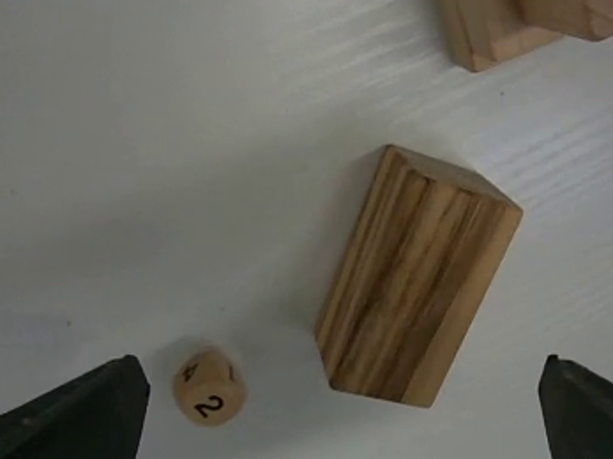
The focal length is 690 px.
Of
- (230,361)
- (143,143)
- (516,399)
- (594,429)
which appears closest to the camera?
(594,429)

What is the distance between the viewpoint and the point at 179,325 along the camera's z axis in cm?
19.3

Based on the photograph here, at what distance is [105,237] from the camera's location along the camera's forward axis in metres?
0.181

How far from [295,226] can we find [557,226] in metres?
0.077

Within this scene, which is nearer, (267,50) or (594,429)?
(594,429)

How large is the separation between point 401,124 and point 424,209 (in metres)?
0.031

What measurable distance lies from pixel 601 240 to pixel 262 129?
10.7 cm

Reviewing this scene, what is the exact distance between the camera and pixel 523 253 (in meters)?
0.200

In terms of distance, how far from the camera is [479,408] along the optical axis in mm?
219

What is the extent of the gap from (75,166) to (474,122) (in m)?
0.101

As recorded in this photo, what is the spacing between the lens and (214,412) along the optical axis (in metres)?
0.188

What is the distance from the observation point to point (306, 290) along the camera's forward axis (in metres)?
0.194

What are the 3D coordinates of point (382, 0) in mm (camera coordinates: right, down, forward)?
(18, -54, 169)

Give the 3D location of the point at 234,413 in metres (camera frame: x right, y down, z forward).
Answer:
(-0.020, 0.051, 0.189)

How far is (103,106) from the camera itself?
6.67 inches

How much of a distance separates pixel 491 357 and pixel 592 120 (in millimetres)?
77

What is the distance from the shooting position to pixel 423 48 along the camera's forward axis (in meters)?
0.174

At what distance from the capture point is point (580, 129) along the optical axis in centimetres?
18.8

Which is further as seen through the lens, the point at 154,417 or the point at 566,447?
the point at 154,417

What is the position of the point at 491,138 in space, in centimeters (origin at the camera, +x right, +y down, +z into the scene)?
(5.0, -2.4, 18.5)

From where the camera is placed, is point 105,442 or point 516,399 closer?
point 105,442

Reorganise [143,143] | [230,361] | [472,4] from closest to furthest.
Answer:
[472,4] < [143,143] < [230,361]

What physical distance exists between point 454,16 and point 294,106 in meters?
0.044
